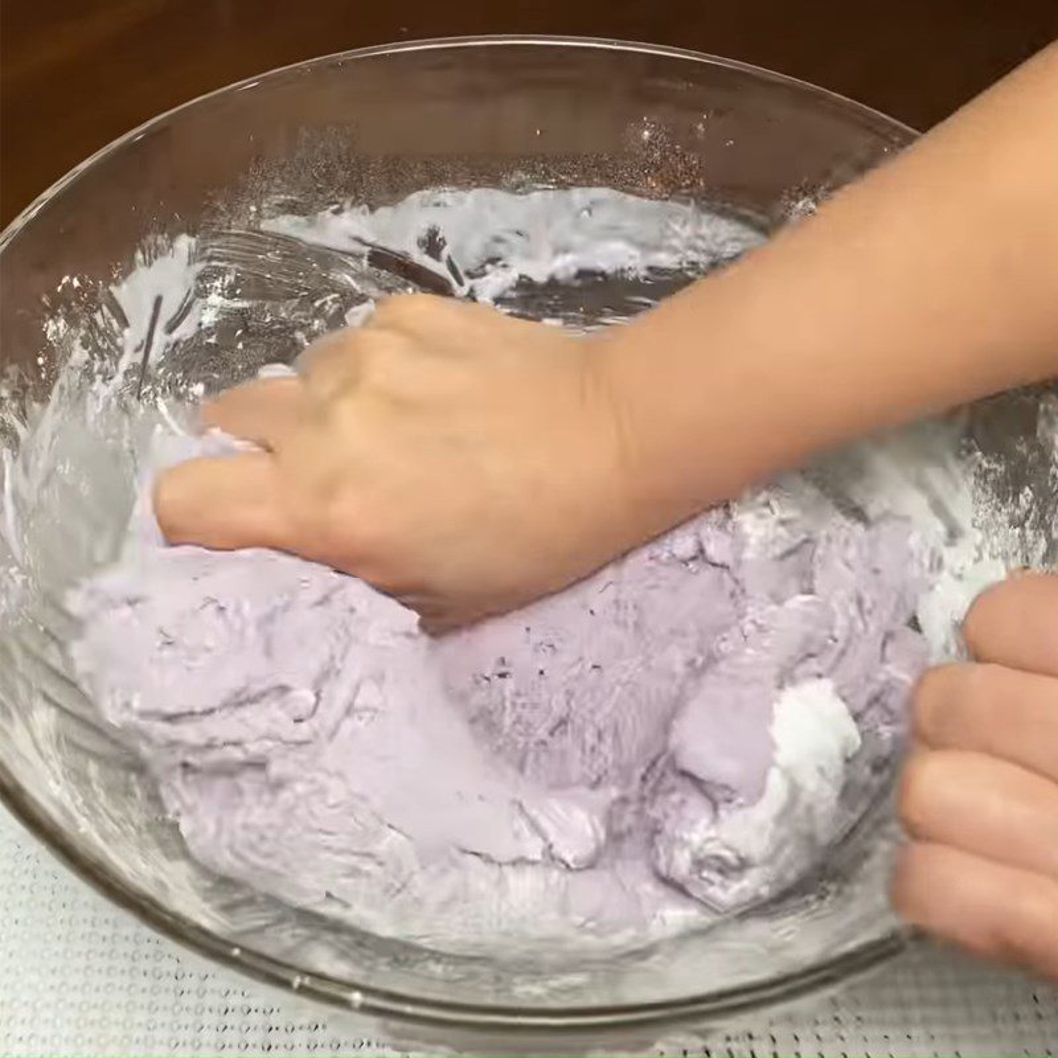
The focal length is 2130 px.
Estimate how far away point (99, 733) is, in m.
0.538
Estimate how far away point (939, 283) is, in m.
0.517
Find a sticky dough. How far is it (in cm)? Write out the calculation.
Location: (521, 720)
Opposite edges: (118, 726), (898, 706)
Size in the image = √((898 - 118)² + (726 - 706)²) = 780 px
True size ≈ 20.0 cm
Distance from the camera = focal length × true size / size in the image = 2130 × 20.0 / 780 = 54.6 cm
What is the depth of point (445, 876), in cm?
53.0
